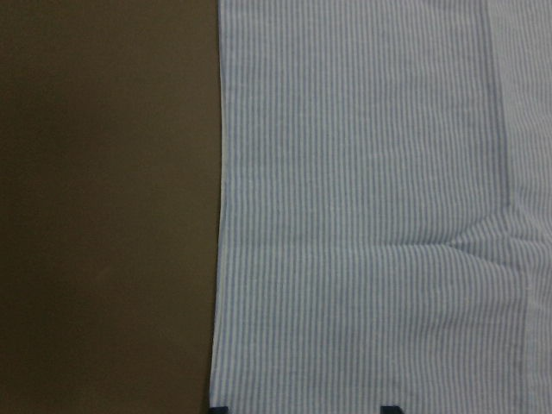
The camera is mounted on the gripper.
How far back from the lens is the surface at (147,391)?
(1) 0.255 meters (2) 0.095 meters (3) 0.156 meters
3
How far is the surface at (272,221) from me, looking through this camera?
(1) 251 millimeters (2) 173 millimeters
2
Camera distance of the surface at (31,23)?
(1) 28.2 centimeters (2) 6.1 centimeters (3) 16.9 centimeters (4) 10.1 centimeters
3
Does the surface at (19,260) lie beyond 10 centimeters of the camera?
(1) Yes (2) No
1
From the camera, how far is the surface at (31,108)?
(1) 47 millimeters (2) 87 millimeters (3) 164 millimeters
3
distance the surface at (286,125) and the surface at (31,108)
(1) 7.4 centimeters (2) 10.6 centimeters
2
